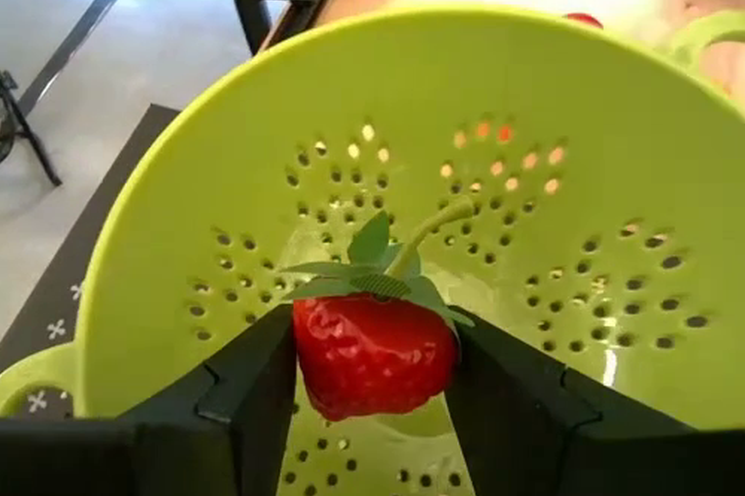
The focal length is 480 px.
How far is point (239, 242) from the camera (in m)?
0.142
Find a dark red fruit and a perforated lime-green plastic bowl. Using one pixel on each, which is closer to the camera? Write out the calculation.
Dark red fruit: at (374, 343), depth ≈ 8.7 cm
Perforated lime-green plastic bowl: at (409, 109), depth ≈ 14.1 cm
Compare the depths: 8.7 < 14.1
Closer to the camera: dark red fruit
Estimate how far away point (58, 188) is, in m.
1.435
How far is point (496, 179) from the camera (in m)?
0.148
